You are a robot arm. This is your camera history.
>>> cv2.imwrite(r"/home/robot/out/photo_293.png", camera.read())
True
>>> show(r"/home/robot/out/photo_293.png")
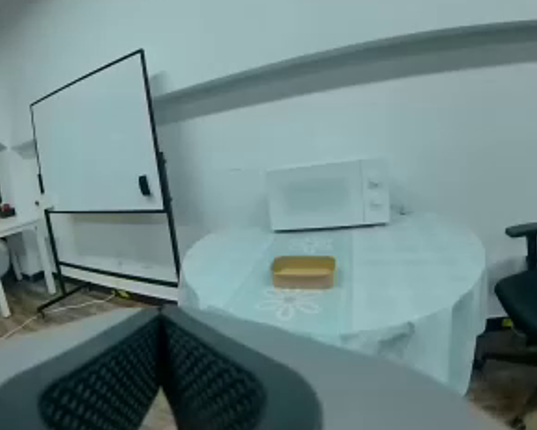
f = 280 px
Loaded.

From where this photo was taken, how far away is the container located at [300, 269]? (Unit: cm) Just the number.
75
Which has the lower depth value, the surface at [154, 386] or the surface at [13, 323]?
surface at [154, 386]
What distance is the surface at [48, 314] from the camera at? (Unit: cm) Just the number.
172
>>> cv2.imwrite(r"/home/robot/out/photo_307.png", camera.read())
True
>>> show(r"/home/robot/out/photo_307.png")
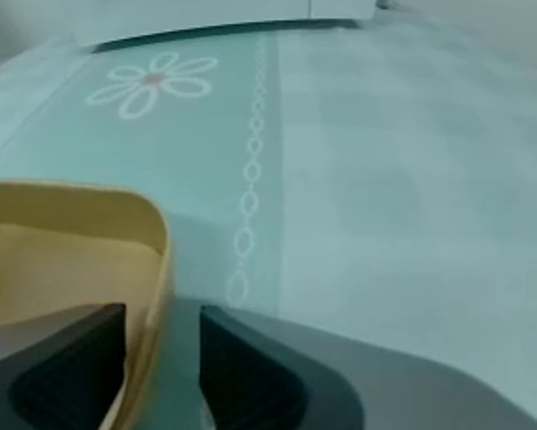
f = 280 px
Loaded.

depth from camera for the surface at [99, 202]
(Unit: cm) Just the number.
12
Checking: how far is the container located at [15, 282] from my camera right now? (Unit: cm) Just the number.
11
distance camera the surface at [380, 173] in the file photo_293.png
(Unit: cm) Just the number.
103
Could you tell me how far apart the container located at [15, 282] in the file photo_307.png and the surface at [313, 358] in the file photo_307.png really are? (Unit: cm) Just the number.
15
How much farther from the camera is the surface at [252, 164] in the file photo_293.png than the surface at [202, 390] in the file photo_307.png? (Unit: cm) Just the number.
141
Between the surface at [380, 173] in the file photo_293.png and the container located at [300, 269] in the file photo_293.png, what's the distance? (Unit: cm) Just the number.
51
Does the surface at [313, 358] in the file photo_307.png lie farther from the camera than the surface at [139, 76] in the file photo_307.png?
No.
